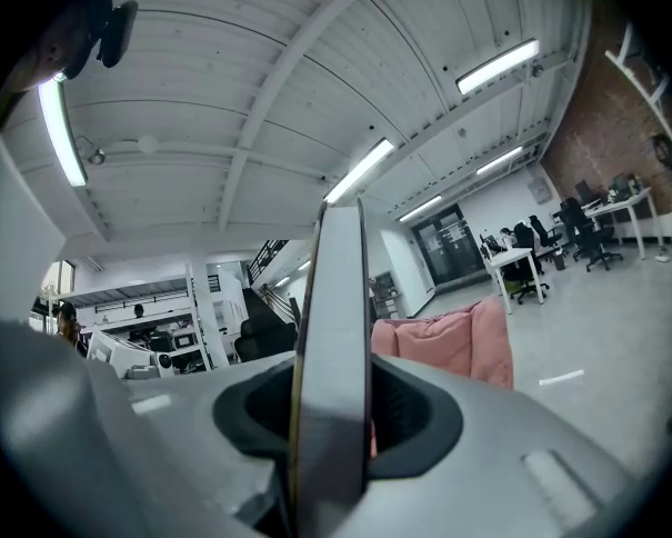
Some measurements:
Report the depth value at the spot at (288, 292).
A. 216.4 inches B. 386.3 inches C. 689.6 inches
A
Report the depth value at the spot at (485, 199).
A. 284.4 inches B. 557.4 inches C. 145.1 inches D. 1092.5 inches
C
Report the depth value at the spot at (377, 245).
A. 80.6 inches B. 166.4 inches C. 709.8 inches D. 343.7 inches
B
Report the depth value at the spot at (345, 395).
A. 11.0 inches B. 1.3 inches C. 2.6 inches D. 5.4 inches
C
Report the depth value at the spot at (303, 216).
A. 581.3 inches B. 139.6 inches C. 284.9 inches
B
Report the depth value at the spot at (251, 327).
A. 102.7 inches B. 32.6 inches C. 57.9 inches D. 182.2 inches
C
